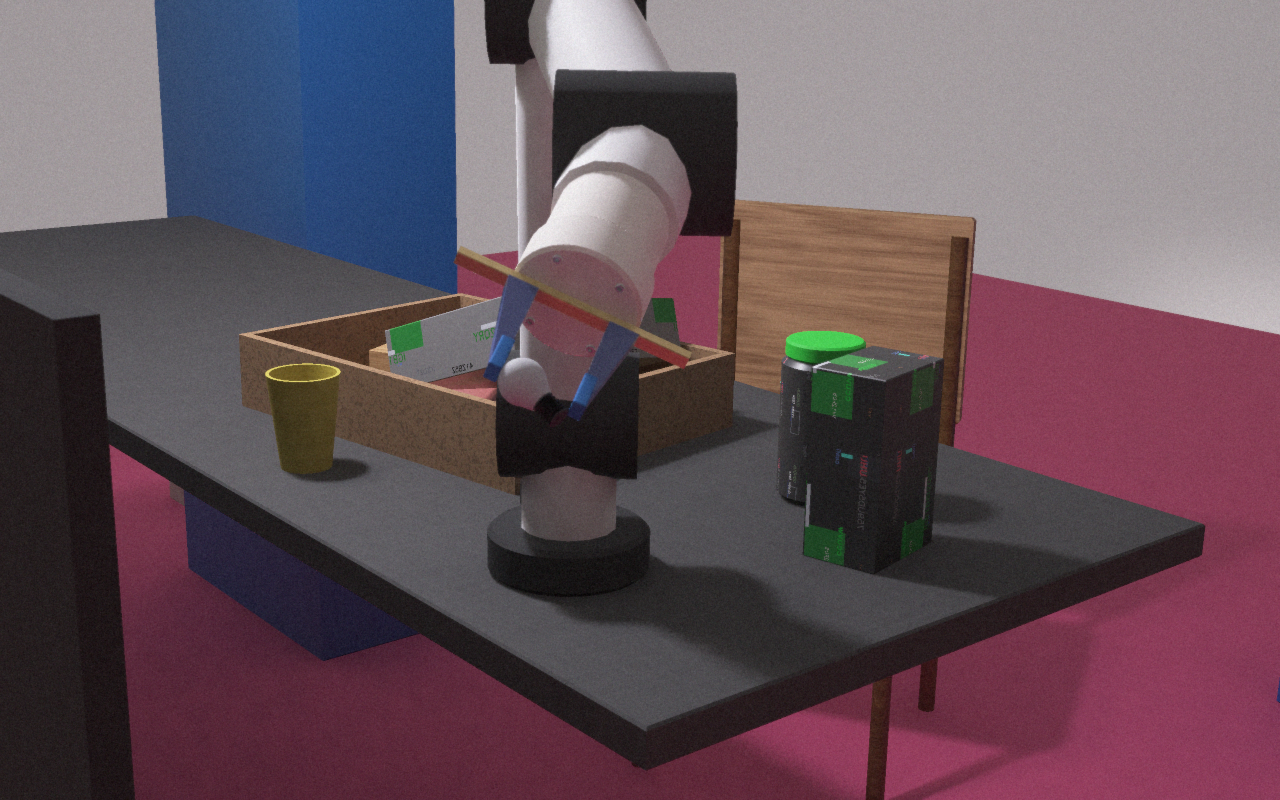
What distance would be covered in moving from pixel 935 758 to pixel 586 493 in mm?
1592

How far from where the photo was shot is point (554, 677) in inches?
40.75

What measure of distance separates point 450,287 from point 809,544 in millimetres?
1739

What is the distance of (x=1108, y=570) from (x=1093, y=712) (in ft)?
5.250

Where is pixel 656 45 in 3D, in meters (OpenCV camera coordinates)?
(0.010, -0.212, 0.957)

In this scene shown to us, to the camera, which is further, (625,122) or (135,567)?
(135,567)

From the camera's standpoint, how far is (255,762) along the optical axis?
2528mm

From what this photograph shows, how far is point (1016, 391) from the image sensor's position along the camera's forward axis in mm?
4820

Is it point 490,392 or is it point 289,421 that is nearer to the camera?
point 289,421

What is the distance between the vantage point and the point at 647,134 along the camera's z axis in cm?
87.1

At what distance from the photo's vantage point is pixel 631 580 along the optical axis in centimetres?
117.8

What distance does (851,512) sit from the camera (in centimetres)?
121.5

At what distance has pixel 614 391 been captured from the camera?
1.142 m

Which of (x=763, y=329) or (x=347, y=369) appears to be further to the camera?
(x=763, y=329)

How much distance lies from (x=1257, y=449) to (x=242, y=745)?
9.477ft

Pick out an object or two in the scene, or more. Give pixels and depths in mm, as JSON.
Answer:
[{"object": "box", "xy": [872, 457], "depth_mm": 1194}]

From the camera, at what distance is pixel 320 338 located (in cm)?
167.9

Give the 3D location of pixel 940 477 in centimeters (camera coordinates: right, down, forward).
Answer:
(27.2, 7.0, 144.8)
